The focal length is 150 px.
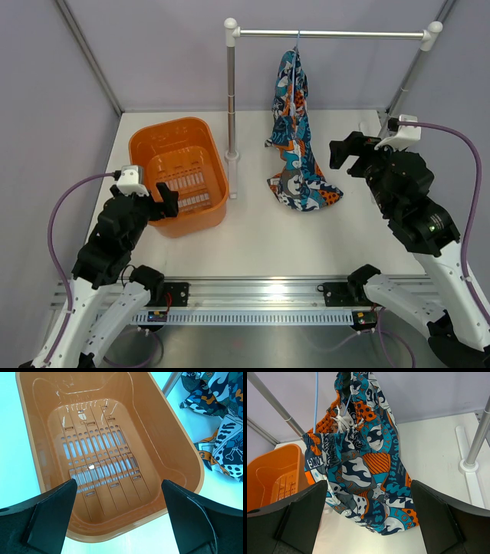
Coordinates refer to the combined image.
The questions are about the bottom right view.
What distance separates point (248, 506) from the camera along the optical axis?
0.574 m

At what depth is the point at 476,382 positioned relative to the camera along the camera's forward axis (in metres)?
0.554

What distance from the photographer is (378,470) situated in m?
0.480

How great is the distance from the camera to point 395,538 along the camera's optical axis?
466mm

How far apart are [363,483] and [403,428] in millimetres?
417

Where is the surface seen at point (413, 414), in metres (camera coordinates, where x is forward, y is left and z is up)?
(0.701, -0.206, 0.235)

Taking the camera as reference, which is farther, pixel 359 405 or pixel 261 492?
pixel 261 492

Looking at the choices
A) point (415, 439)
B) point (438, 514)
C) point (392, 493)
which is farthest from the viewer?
point (415, 439)

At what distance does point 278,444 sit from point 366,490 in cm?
80.3

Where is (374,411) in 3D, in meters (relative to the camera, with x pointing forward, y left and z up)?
(0.428, -0.014, 0.152)

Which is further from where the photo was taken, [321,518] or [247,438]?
[247,438]

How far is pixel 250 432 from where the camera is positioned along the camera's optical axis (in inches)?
32.36

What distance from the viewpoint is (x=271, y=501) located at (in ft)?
2.193

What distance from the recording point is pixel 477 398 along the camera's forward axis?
607mm

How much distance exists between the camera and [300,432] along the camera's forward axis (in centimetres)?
45.0

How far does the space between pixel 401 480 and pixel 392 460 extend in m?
0.080

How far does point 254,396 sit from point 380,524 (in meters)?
0.785
